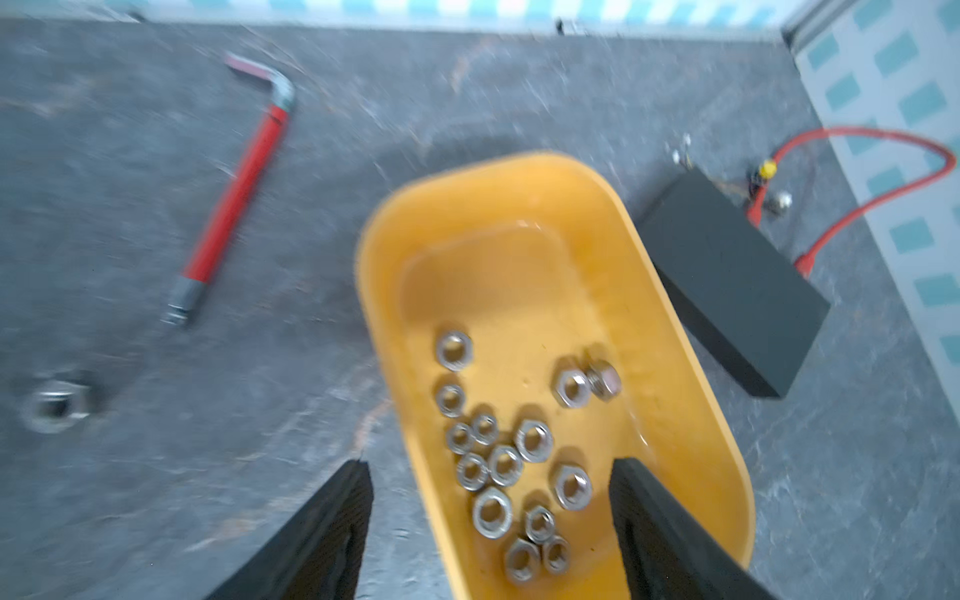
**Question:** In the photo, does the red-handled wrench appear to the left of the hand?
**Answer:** yes

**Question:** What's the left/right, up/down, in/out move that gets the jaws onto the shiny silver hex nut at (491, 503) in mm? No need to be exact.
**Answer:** right 5 mm / down 118 mm / forward 70 mm

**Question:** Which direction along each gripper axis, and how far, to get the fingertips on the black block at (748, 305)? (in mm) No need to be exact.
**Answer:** right 209 mm / down 40 mm / forward 170 mm

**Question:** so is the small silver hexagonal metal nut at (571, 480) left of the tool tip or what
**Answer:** no

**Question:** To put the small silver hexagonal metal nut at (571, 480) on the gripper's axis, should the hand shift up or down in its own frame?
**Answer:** down

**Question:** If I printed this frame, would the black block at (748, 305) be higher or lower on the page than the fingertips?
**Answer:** higher

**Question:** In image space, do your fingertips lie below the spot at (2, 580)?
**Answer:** no

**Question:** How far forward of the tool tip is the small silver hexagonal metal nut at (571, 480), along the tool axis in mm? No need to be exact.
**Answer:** 85 mm

